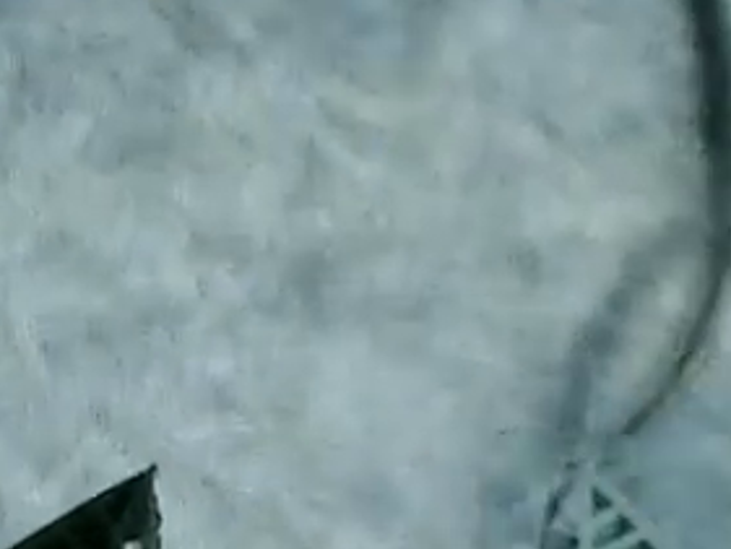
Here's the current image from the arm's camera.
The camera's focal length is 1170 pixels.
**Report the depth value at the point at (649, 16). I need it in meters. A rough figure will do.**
approx. 0.19m

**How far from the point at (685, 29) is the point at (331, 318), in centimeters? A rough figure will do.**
approx. 7cm

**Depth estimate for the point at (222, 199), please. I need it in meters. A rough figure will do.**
approx. 0.19m

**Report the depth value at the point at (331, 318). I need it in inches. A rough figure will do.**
approx. 8in

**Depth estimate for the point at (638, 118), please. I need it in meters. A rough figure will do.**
approx. 0.20m

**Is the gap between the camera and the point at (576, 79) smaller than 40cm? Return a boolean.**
true

